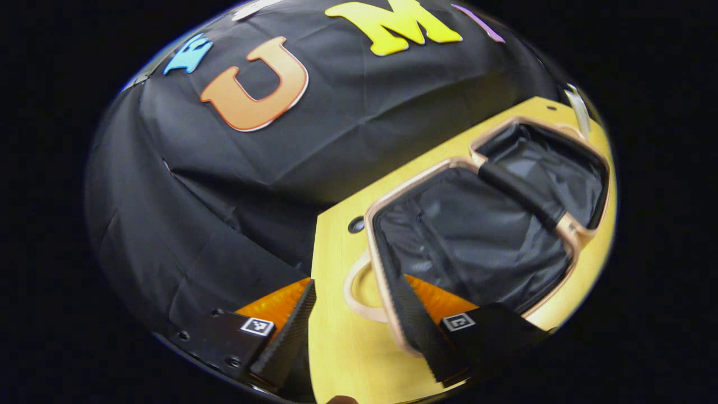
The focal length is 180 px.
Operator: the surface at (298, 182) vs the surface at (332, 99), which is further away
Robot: the surface at (298, 182)
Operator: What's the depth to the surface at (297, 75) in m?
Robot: 0.293 meters
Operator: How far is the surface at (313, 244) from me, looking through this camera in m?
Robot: 0.581 meters
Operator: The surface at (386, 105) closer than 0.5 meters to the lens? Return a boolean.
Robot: true
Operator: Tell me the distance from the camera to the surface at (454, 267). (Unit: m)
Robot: 0.174 meters
